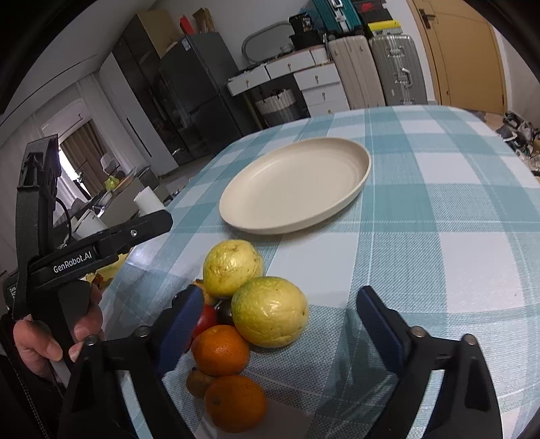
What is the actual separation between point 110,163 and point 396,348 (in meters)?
4.667

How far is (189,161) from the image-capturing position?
2736 millimetres

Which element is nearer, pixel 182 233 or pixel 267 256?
pixel 267 256

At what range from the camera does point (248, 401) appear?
81mm

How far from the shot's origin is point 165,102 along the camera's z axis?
6.821 feet

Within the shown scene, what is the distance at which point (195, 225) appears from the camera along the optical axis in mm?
314

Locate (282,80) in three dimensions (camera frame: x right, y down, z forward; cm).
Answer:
(10.8, -139.1, 173.3)

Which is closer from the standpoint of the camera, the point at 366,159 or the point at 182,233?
the point at 366,159

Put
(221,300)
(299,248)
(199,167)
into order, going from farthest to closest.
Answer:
(199,167) → (299,248) → (221,300)

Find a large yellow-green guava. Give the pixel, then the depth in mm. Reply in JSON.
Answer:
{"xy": [270, 311], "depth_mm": 109}

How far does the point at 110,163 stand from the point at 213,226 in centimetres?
442.4

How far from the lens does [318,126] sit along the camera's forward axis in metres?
0.435

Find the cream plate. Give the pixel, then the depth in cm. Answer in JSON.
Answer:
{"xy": [297, 189], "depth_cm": 26.0}

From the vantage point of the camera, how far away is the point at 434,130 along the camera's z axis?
0.816 ft

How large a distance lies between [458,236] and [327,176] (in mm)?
172

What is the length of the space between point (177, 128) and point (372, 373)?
289.4cm

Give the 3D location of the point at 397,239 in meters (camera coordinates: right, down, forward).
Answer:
(0.106, 0.015, 0.149)

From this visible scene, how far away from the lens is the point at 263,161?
33.0 cm

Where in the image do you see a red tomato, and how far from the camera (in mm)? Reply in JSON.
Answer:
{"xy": [207, 319], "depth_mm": 143}

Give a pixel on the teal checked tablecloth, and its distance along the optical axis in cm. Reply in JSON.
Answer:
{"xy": [439, 209], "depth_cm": 14.7}

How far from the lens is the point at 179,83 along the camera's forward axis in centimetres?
171.8
